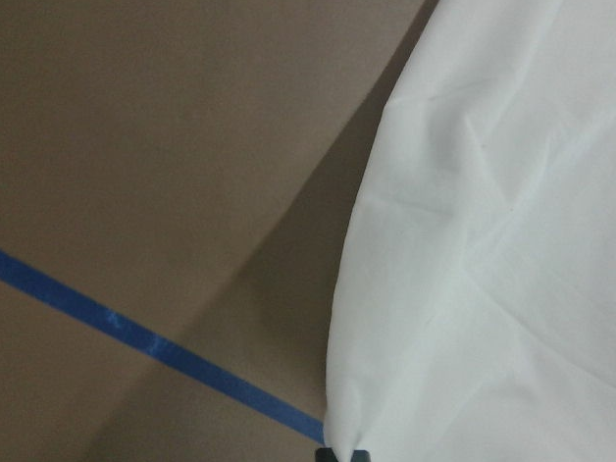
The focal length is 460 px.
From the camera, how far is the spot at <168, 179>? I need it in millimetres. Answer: 194 mm
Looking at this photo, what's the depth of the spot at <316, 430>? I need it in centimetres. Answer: 23.4 cm
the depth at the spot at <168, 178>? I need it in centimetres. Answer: 19.4 cm
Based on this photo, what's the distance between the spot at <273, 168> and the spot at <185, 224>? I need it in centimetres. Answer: 4.7 cm
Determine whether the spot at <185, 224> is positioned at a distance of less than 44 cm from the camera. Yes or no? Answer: yes
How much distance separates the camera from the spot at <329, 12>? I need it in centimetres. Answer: 21.4 cm
